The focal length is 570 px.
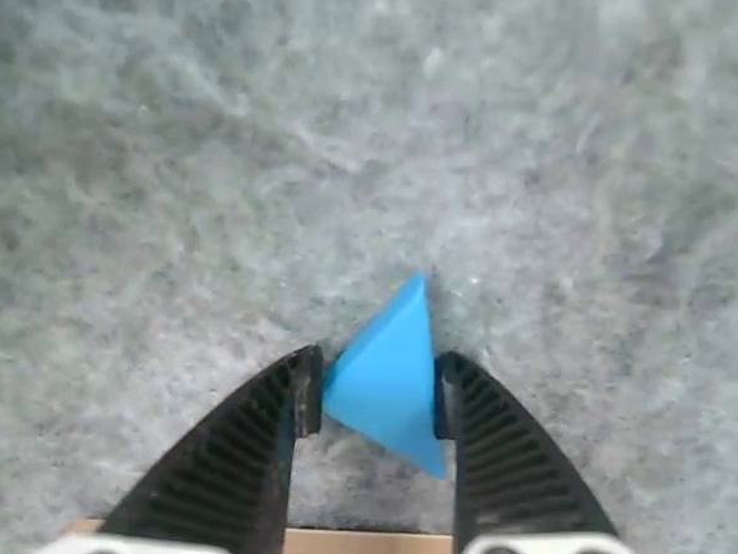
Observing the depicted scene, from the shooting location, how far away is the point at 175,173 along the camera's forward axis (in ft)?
0.338

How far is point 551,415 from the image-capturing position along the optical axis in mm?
124

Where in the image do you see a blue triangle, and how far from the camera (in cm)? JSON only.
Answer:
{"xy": [387, 373], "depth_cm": 11.6}

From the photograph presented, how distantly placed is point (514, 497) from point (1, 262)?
0.103 meters

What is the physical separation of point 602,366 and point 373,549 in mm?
74

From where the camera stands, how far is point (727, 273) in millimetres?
106

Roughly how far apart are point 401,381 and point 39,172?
0.077m

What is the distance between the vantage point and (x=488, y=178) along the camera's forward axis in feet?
0.331

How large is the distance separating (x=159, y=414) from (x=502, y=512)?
0.261 feet

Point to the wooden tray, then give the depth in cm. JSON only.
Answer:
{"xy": [354, 548], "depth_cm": 14.3}

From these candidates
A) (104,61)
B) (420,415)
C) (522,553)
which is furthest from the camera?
(420,415)

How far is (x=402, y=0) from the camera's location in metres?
0.089

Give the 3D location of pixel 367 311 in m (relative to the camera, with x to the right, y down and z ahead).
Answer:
(0.000, 0.007, 0.117)

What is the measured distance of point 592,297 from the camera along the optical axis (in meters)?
0.110

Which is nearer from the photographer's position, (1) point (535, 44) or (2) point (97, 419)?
(1) point (535, 44)

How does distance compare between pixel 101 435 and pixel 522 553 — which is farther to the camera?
pixel 101 435

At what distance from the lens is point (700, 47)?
3.51 inches

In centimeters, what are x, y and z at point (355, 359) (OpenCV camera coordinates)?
(-0.3, 1.7, 11.6)

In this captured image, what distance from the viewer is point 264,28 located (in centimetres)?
9.1
